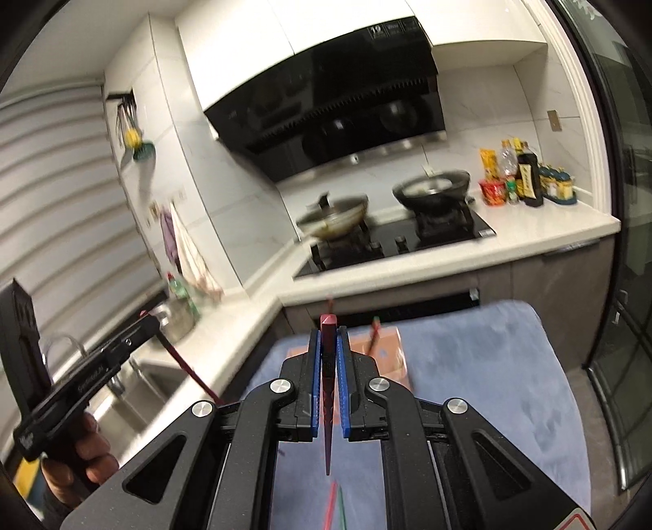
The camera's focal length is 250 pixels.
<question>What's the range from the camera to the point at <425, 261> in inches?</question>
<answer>It's about 28.3in away.</answer>
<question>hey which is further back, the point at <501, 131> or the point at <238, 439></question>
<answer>Farther: the point at <501, 131></answer>
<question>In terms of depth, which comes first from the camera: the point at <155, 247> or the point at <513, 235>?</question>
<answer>The point at <513, 235>, by the look of it.</answer>
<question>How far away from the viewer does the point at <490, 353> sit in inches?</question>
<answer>Its depth is about 15.7in.</answer>
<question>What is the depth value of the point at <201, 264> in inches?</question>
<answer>35.5in or so.</answer>
